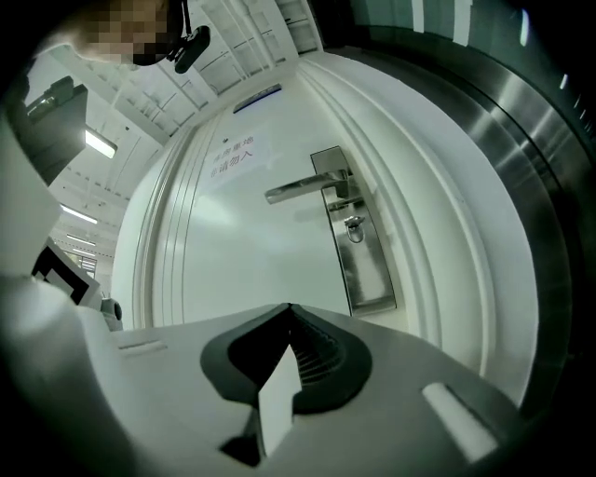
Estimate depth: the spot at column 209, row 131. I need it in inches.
about 24.5 inches
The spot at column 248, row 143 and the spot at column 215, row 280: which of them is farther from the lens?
the spot at column 248, row 143
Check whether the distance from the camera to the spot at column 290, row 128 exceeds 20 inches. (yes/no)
no
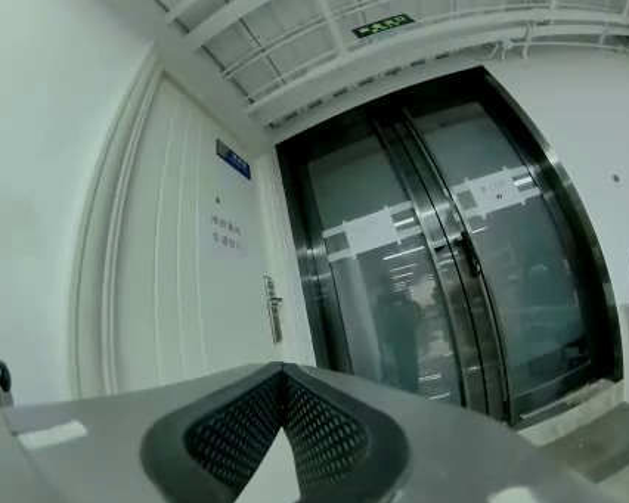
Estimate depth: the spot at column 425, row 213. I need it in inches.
about 53.3 inches
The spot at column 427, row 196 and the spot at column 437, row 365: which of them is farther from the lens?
the spot at column 427, row 196
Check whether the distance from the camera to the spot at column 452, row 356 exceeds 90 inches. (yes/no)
no
